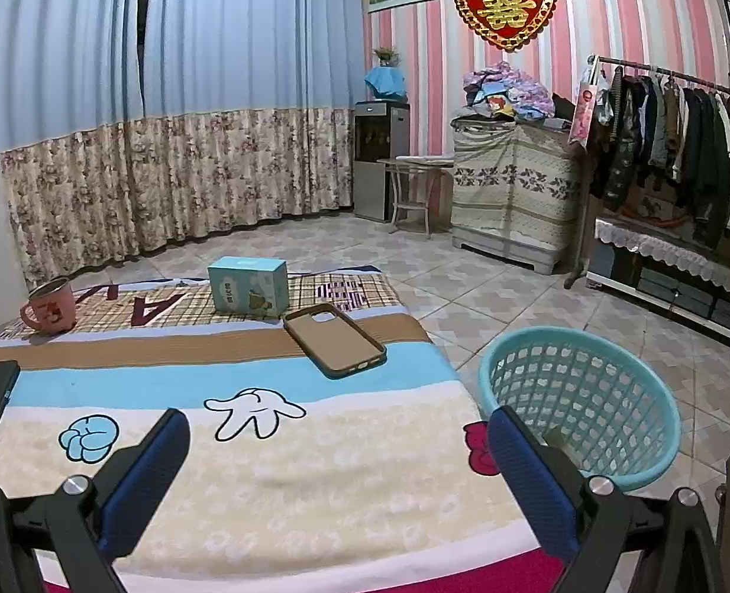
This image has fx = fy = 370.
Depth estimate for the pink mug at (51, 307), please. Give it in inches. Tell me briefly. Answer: 15.5 inches from the camera.
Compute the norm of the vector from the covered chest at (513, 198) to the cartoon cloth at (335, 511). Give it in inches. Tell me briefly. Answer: About 83.5 inches, straight-line.
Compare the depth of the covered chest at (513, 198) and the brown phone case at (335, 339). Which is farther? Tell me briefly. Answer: The covered chest is further.
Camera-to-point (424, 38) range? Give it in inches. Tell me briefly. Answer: Close to 96.2 inches.
